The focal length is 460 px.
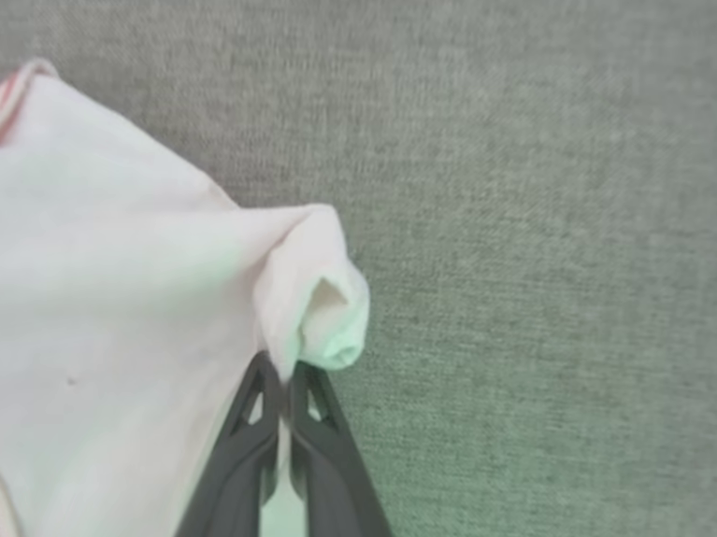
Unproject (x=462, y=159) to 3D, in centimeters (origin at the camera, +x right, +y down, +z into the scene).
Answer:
(2.3, -2.5, 11.3)

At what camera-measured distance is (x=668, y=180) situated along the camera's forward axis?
11.7cm

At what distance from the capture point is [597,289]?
0.375ft

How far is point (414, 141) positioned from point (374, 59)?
2.2 cm

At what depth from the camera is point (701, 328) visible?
4.58 inches

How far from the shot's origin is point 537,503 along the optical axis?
112 mm

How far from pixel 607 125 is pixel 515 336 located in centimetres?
5.2

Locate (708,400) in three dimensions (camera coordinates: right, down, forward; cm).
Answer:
(7.7, 3.0, 11.6)

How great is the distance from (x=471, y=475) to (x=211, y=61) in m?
0.116

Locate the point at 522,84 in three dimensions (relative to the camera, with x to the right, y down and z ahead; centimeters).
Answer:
(3.7, -4.2, 11.5)

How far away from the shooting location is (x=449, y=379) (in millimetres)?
111

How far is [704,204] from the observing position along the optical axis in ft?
0.385

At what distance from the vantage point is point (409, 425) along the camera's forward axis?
11.0 cm

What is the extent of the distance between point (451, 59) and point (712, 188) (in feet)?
0.213

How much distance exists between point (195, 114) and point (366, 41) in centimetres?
4.4

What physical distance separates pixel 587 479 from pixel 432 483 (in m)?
0.035

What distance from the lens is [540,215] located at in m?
0.114

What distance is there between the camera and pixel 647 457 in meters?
0.115
